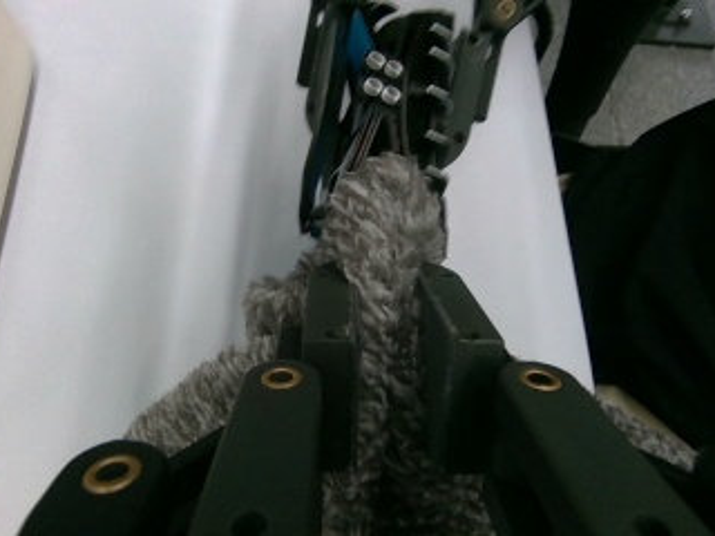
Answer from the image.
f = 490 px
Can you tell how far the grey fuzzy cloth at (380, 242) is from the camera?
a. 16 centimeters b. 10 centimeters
b. 10 centimeters
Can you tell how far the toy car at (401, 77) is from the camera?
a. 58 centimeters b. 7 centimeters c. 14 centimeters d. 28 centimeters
c. 14 centimeters
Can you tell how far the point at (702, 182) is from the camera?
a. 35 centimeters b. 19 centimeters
a. 35 centimeters
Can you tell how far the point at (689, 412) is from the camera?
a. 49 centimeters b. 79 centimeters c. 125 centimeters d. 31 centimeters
d. 31 centimeters
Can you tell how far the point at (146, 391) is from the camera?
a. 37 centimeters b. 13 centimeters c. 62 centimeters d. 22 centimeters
d. 22 centimeters
